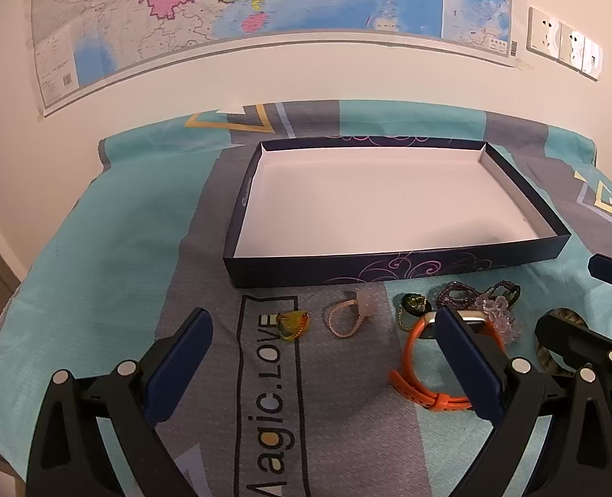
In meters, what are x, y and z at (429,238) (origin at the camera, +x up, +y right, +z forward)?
(0.007, 0.105, 0.219)

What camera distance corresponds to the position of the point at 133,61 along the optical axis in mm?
307

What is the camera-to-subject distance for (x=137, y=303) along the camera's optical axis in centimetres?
19.0

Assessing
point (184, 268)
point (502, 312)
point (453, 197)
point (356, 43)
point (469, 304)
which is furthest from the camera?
point (356, 43)

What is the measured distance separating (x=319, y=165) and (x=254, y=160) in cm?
7.6

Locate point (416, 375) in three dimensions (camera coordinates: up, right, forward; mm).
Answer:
(-77, 65, 144)

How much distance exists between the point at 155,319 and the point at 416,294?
0.19 metres

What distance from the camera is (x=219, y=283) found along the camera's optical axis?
7.94 inches

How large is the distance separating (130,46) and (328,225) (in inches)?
17.09

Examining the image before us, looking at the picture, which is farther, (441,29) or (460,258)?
(441,29)

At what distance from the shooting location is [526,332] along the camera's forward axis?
0.15 m

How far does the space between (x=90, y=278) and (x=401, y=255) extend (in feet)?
0.91

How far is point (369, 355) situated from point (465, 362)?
0.285ft

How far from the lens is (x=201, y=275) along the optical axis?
0.682 feet

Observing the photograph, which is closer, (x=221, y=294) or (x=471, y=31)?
(x=221, y=294)

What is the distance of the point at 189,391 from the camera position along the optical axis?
0.14m

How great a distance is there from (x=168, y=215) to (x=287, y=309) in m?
0.17

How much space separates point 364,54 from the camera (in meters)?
0.32

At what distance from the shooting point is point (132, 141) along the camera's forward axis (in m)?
0.38

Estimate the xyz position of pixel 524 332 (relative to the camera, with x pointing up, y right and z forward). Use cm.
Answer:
(-6.5, 15.7, 14.7)

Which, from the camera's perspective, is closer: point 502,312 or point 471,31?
point 502,312

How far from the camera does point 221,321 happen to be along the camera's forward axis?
179 mm

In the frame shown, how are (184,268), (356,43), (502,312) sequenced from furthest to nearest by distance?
1. (356,43)
2. (184,268)
3. (502,312)
